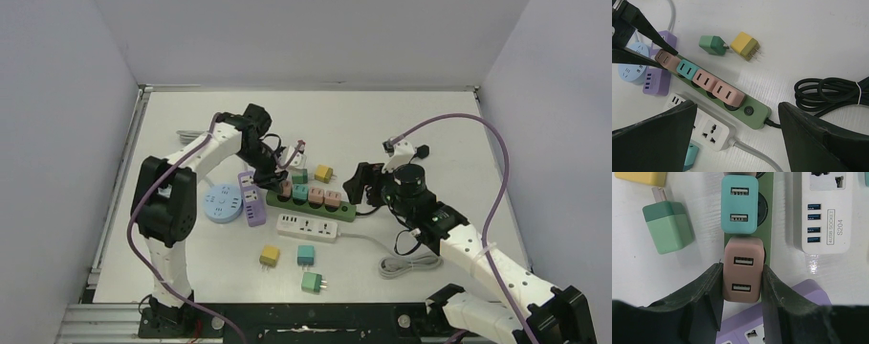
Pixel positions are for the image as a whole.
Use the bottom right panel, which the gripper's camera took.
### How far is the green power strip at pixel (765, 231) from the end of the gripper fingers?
4.9 centimeters

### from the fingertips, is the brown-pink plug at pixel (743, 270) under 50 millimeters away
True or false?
True

